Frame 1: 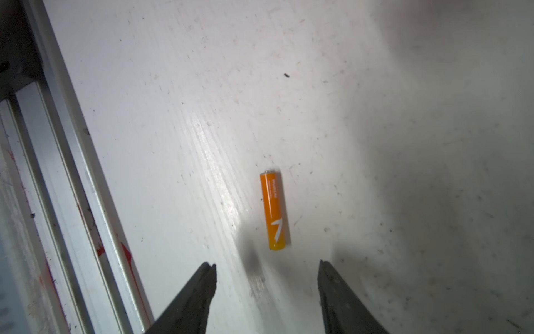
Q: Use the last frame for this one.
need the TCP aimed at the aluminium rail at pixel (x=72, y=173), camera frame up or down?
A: Up
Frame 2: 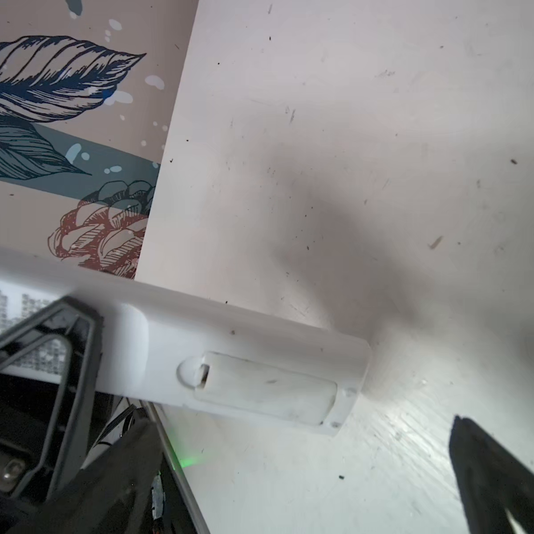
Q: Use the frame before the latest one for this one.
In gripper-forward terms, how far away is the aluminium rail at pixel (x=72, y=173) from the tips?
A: 6.2 cm
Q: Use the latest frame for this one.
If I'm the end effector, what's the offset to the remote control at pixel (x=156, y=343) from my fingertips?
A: Left: 5.8 cm, then up: 0.7 cm, then forward: 3.2 cm
